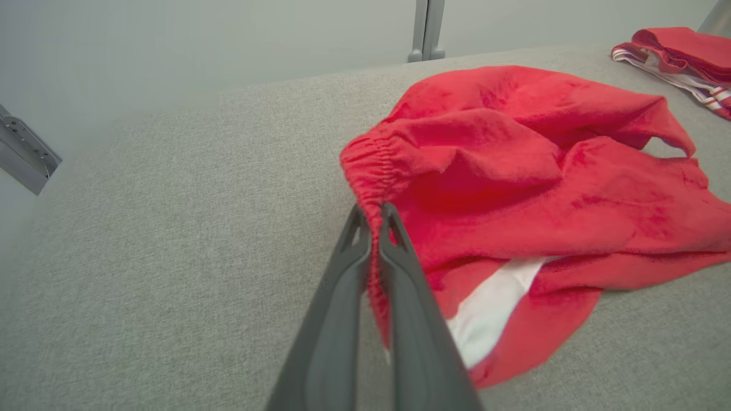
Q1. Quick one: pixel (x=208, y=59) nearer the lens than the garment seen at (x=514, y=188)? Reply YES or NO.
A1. NO

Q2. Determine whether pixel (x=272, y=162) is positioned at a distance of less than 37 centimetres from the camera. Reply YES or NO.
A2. YES

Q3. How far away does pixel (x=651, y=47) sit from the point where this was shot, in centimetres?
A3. That's 36.2 centimetres.

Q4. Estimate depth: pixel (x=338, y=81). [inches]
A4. Roughly 14.6 inches.

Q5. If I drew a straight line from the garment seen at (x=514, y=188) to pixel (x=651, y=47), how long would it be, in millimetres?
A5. Just about 412 millimetres.

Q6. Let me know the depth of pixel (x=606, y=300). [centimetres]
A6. Maybe 17.9 centimetres.

